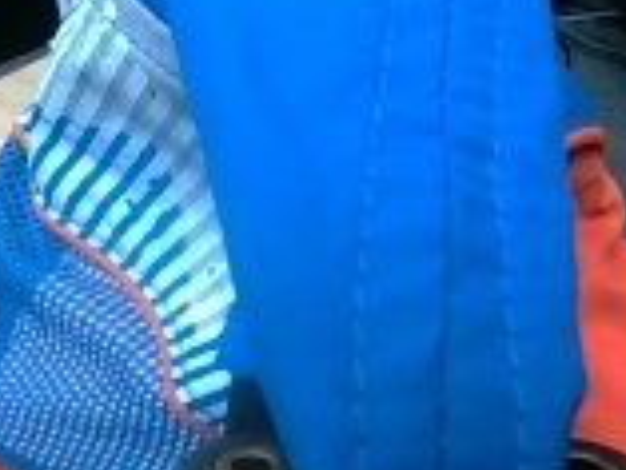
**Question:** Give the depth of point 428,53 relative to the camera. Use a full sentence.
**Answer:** The range from the camera to point 428,53 is 3.5 in.

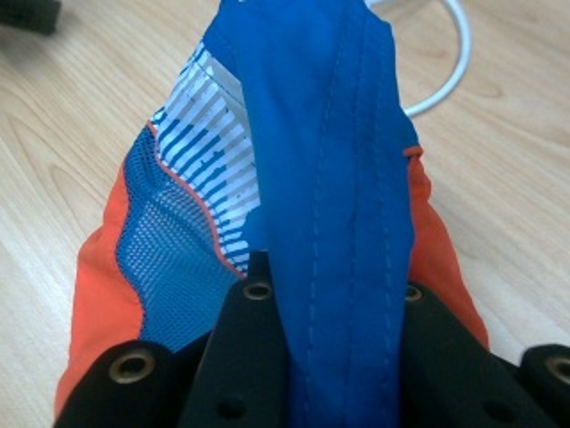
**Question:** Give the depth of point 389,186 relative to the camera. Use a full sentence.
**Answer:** The range from the camera to point 389,186 is 3.3 in.

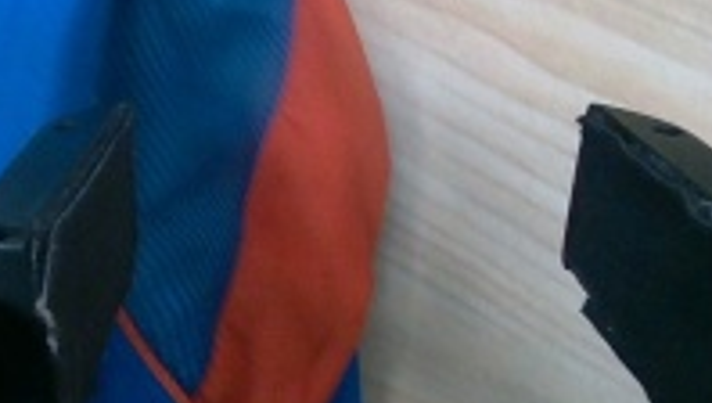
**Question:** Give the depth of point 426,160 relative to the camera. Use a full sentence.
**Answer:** The range from the camera to point 426,160 is 7.9 in.

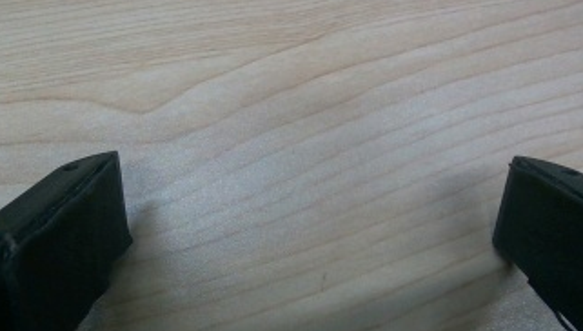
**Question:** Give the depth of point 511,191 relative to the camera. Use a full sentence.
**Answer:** The range from the camera to point 511,191 is 3.2 in.

